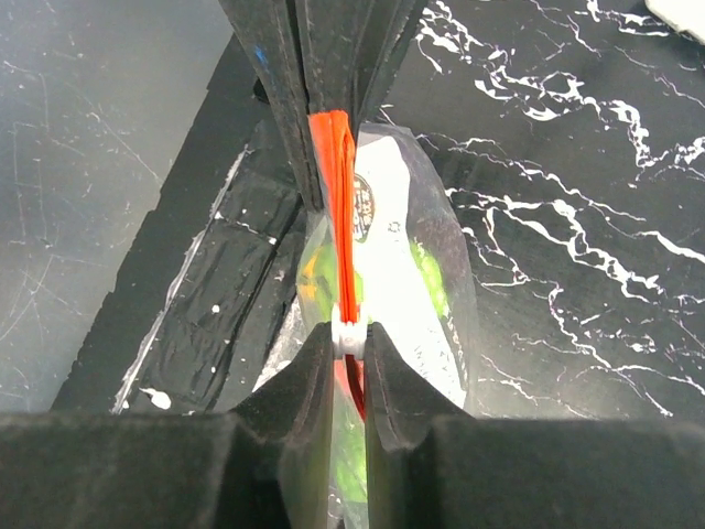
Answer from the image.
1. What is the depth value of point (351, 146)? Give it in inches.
Approx. 4.8 inches.
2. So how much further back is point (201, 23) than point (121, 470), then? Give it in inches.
Approx. 16.7 inches.
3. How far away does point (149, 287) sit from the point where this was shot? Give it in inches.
Approx. 16.7 inches.
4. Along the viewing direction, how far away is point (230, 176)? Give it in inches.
Approx. 17.1 inches.
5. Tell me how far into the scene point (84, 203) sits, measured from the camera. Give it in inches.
Approx. 17.2 inches.
